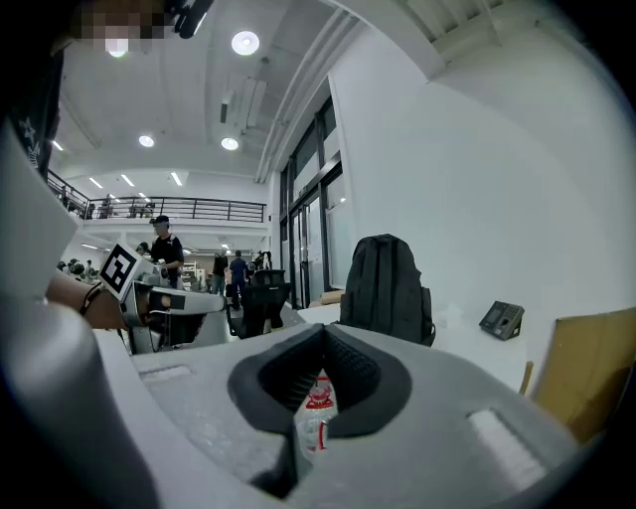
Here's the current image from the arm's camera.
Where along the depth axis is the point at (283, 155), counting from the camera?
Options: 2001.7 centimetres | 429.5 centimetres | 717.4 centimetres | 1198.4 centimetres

429.5 centimetres

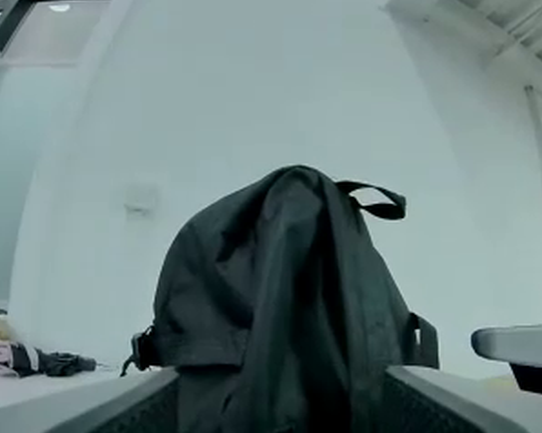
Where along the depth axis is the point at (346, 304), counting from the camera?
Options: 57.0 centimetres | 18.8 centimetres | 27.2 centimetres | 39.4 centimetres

18.8 centimetres

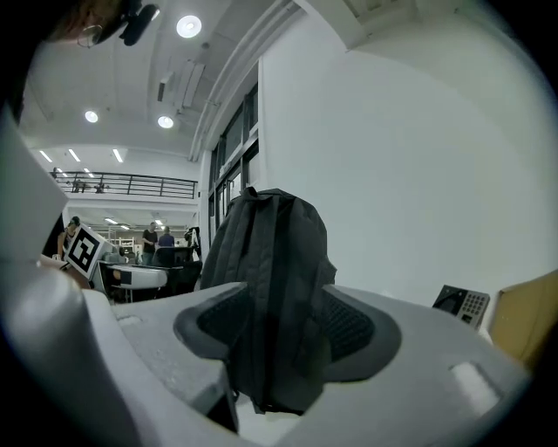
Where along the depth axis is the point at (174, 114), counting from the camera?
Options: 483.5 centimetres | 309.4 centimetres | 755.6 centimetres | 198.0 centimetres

309.4 centimetres

